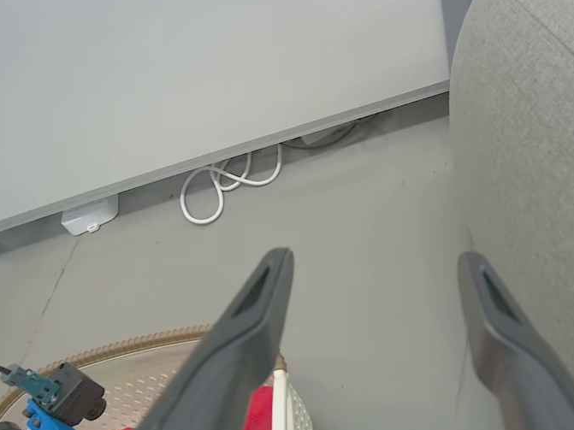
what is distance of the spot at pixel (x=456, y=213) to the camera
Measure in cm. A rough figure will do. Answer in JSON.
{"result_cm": 56}
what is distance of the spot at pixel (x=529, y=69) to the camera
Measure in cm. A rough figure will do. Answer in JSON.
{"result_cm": 21}
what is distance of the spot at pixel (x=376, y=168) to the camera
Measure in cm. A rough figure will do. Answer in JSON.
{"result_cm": 69}
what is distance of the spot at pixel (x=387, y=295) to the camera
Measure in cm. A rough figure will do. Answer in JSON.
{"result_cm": 52}
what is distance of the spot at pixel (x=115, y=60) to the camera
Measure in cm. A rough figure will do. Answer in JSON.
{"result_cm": 64}
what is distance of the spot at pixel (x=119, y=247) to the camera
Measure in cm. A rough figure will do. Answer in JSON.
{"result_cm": 79}
